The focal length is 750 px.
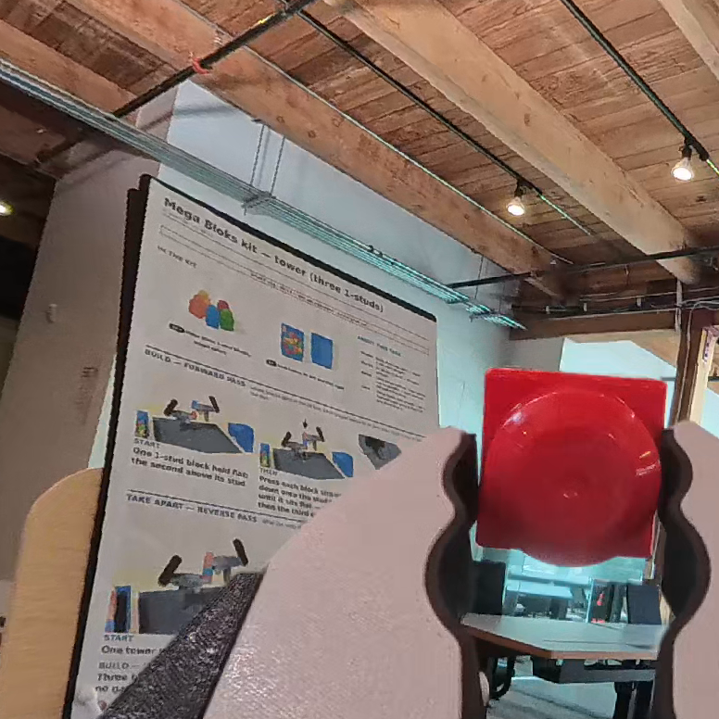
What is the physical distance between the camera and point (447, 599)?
88mm

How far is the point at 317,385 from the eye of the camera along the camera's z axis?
2.148ft

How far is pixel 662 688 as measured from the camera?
0.067 meters

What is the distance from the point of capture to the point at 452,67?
377.5 centimetres

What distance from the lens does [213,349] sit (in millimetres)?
609

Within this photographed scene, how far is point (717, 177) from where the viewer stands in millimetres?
4247

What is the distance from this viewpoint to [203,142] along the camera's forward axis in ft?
16.927

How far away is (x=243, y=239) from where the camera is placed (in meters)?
0.670

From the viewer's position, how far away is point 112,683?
19.19 inches
